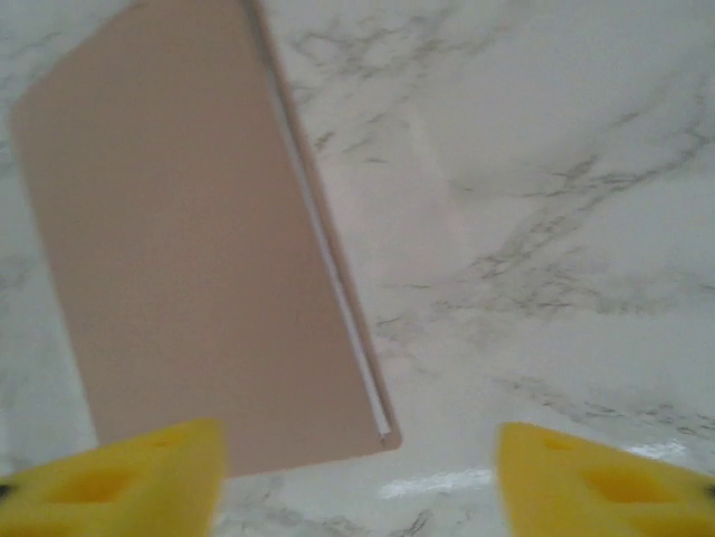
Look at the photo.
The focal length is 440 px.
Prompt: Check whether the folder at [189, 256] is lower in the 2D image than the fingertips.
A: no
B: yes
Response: A

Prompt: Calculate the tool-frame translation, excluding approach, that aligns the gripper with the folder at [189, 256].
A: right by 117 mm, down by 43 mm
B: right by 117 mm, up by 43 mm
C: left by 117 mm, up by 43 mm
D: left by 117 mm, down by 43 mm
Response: D

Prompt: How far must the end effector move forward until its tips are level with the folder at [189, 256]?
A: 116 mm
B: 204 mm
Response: B

